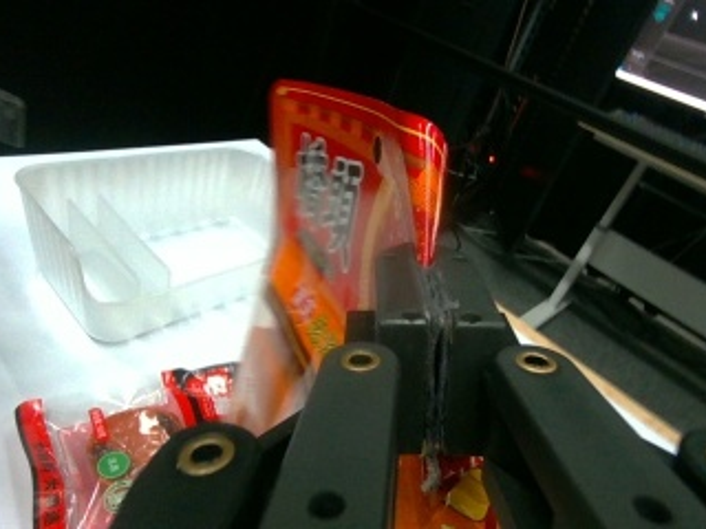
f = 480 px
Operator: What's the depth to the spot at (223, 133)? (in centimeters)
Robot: ~148.0 cm.
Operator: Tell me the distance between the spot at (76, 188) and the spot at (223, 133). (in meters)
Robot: ~1.114 m.
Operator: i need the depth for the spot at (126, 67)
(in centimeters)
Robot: ~116.6 cm.
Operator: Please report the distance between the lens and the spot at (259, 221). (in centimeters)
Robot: ~55.4 cm.
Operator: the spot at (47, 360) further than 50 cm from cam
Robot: No.
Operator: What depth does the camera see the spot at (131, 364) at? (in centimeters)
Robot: ~37.8 cm.
